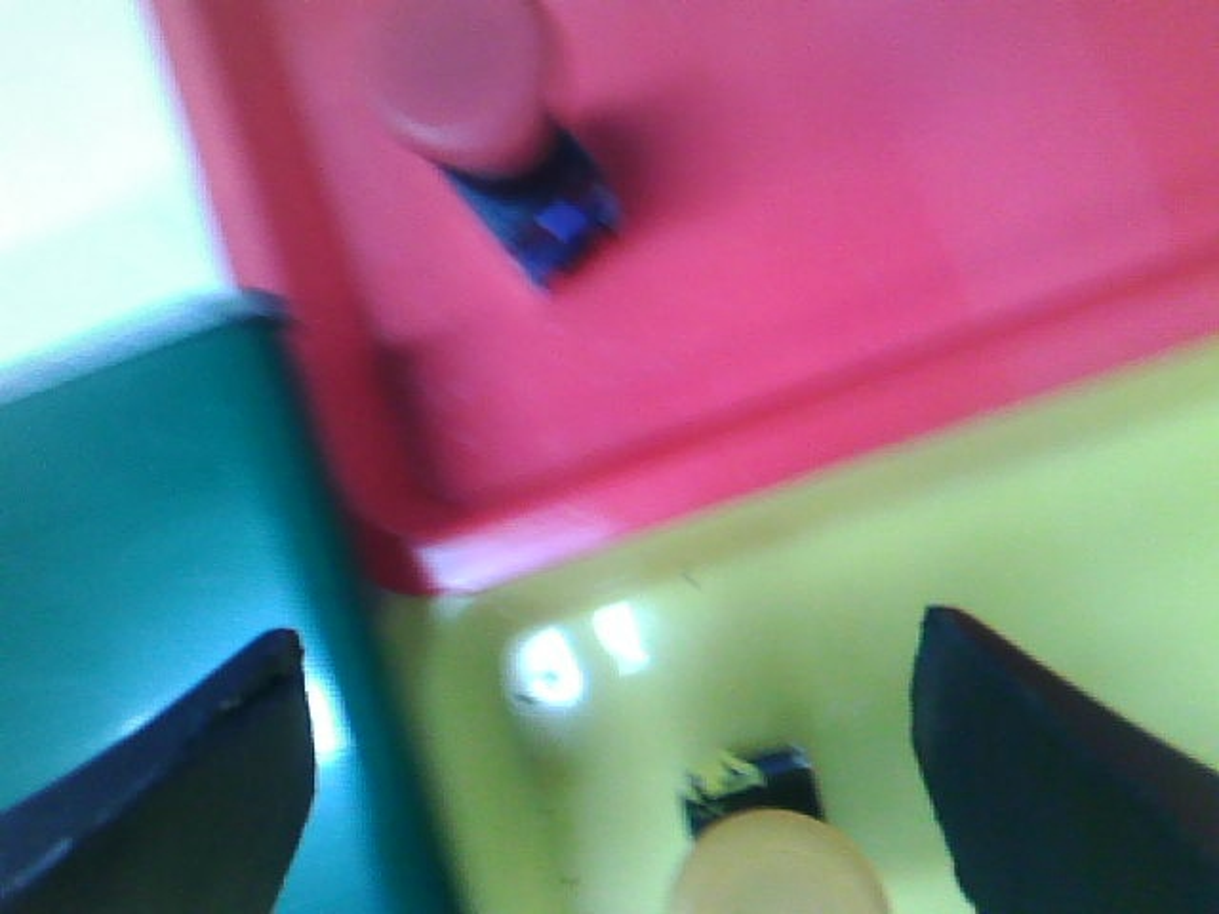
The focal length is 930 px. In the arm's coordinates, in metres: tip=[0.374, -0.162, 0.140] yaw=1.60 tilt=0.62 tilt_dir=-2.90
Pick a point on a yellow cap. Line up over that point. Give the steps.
Yellow cap: at (783, 865)
Where the gripper would land: (689, 678)
Gap right in the image ≈ 0.019 m
Gap up in the image ≈ -0.030 m
Image right, in the arm's axes = (cos(yaw), sin(yaw)) = (cos(1.60), sin(1.60)) = (-0.029, 1.000)
Image up, in the arm's axes = (-sin(yaw), cos(yaw)) = (-1.000, -0.029)
Move = gap right × image right + gap up × image up = 0.019 × (-0.029, 1.000) + (-0.030) × (-1.000, -0.029) = (0.029, 0.020) m
Goal = tip + move = (0.374, -0.162) + (0.029, 0.020) = (0.403, -0.142) m
Length of the move = √(0.029² + 0.020²) = 0.035 m
Lined up before the move (within 0.02 m)? 0.035 ≥ 0.02, so no
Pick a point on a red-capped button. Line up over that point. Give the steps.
Red-capped button: at (465, 86)
Where the gripper would land: (689, 678)
Gap right in the image ≈ -0.029 m
Gap up in the image ≈ 0.107 m
Image right, in the arm's axes = (cos(yaw), sin(yaw)) = (cos(1.60), sin(1.60)) = (-0.029, 1.000)
Image up, in the arm's axes = (-sin(yaw), cos(yaw)) = (-1.000, -0.029)
Move = gap right × image right + gap up × image up = -0.029 × (-0.029, 1.000) + 0.107 × (-1.000, -0.029) = (-0.106, -0.032) m
Goal = tip + move = (0.374, -0.162) + (-0.106, -0.032) = (0.268, -0.194) m
Length of the move = √((-0.106)² + (-0.032)²) = 0.111 m
Lined up before the move (within 0.02 m)? 0.111 ≥ 0.02, so no
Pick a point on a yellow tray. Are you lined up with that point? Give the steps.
Yellow tray: at (1065, 551)
Where the gripper would land: (689, 678)
Gap right in the image ≈ 0.091 m
Gap up in the image ≈ 0.026 m
Image right, in the arm's axes = (cos(yaw), sin(yaw)) = (cos(1.60), sin(1.60)) = (-0.029, 1.000)
Image up, in the arm's axes = (-sin(yaw), cos(yaw)) = (-1.000, -0.029)
Move = gap right × image right + gap up × image up = 0.091 × (-0.029, 1.000) + 0.026 × (-1.000, -0.029) = (-0.029, 0.090) m
Goal = tip + move = (0.374, -0.162) + (-0.029, 0.090) = (0.345, -0.072) m
Length of the move = √((-0.029)² + 0.090²) = 0.095 m
Lined up (within 0.02 m)? 0.095 ≥ 0.02, so no
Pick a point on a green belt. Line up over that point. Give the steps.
Green belt: at (728, 777)
Where the gripper would land: (689, 678)
Gap right in the image ≈ 0.008 m
Gap up in the image ≈ -0.023 m
Image right, in the arm's axes = (cos(yaw), sin(yaw)) = (cos(1.60), sin(1.60)) = (-0.029, 1.000)
Image up, in the arm's axes = (-sin(yaw), cos(yaw)) = (-1.000, -0.029)
Move = gap right × image right + gap up × image up = 0.008 × (-0.029, 1.000) + (-0.023) × (-1.000, -0.029) = (0.023, 0.009) m
Goal = tip + move = (0.374, -0.162) + (0.023, 0.009) = (0.397, -0.153) m
Length of the move = √(0.023² + 0.009²) = 0.025 m
Lined up before the move (within 0.02 m)? 0.025 ≥ 0.02, so no
